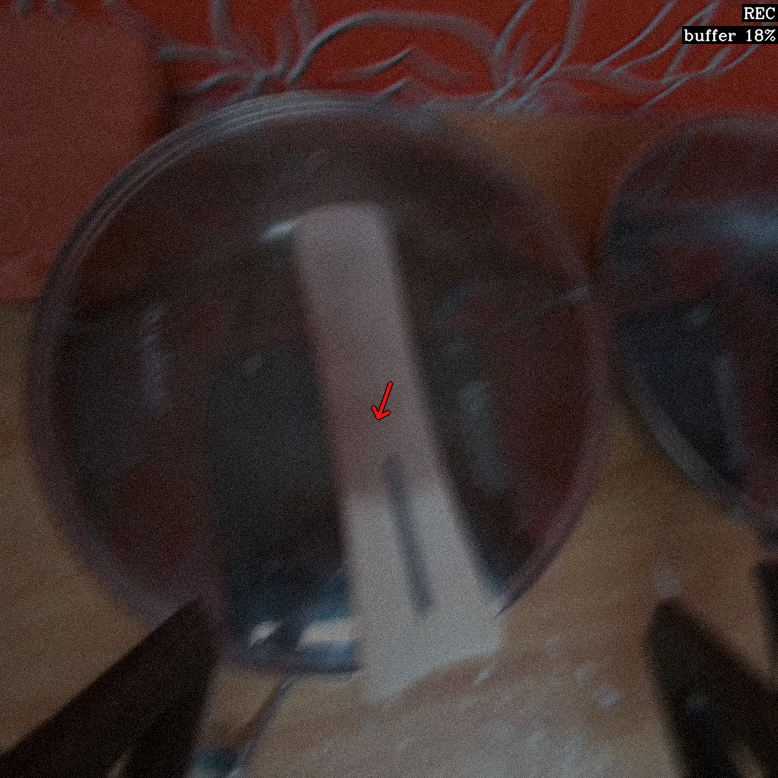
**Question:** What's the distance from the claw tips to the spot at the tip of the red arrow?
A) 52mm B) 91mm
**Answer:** B) 91mm

